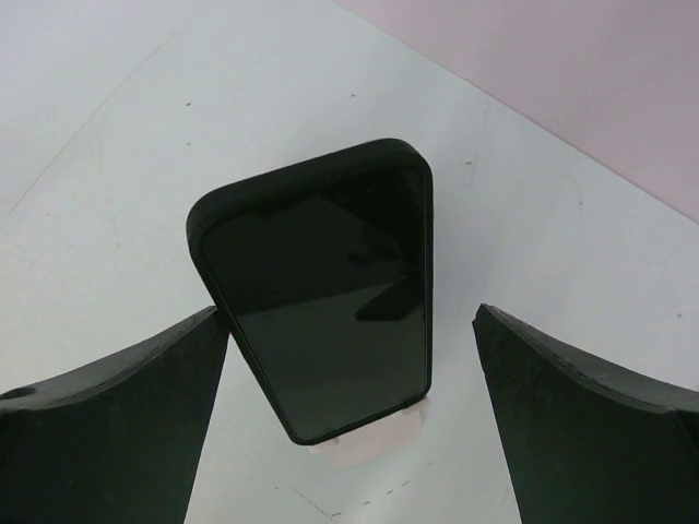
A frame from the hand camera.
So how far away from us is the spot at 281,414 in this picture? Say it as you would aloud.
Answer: Twenty centimetres.
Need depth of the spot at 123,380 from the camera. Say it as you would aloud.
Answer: Eight centimetres.
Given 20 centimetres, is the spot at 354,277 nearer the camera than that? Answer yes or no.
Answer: Yes.
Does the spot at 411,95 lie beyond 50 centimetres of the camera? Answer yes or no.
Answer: No.
